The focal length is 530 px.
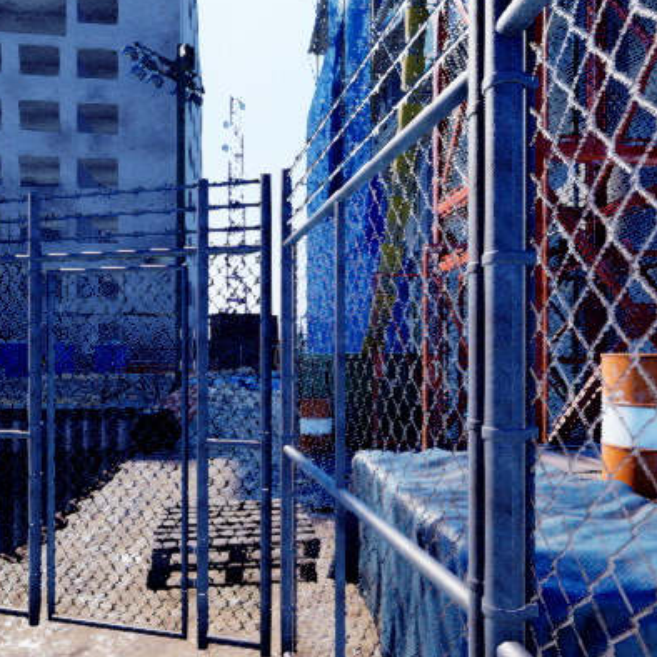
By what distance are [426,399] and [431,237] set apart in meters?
12.2

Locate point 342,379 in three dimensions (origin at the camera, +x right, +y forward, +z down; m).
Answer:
(0.05, 2.01, 0.20)

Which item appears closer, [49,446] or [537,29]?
[49,446]

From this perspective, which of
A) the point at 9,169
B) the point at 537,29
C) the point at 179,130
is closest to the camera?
the point at 537,29

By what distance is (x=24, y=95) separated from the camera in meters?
37.9

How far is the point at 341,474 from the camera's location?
199 centimetres

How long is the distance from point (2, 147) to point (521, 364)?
45491mm

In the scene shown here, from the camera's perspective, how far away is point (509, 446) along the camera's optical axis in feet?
3.16

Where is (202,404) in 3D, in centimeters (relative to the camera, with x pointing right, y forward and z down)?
(-74, 304, 45)

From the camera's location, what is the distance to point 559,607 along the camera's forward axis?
5.55 feet

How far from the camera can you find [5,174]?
37.5 metres

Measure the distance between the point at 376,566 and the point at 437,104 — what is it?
9.30 ft

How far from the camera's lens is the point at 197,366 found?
306cm

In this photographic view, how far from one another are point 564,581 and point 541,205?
482 centimetres

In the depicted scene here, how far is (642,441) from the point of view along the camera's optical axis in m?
3.38

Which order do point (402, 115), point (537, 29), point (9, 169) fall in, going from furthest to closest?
point (9, 169), point (402, 115), point (537, 29)

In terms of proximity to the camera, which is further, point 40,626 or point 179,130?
point 179,130

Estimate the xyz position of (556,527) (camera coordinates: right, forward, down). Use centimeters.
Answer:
(100, 238, 89)

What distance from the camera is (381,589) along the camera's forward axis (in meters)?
3.17

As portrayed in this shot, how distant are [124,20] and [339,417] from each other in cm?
4630

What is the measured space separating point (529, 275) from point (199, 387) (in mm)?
2369

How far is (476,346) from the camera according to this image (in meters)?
1.10
